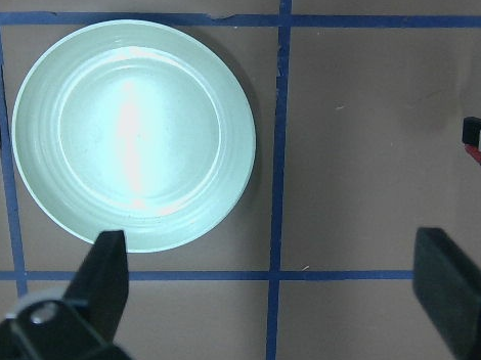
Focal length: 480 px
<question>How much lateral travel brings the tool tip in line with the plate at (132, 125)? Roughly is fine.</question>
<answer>I'd say 10cm to the left.</answer>
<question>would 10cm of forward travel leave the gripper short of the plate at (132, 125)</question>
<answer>yes</answer>
